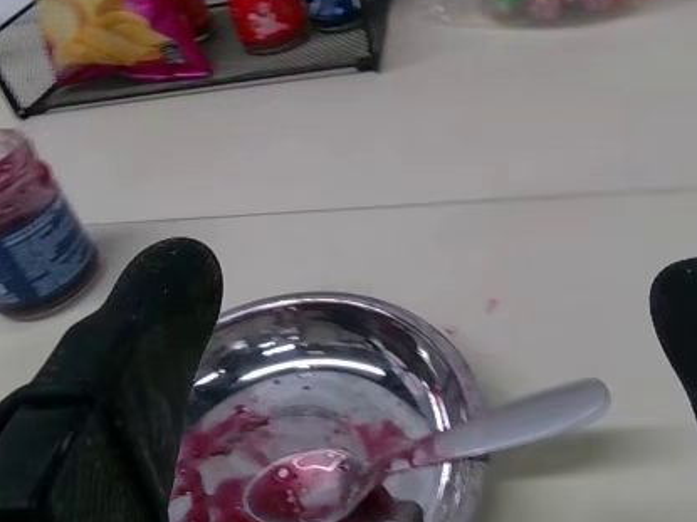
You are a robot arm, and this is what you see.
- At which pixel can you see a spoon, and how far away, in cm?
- <415, 452>, 20.9 cm
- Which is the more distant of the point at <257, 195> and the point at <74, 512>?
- The point at <257, 195>.
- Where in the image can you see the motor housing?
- Not in view.
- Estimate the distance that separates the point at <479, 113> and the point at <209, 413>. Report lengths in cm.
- 24.7 cm.
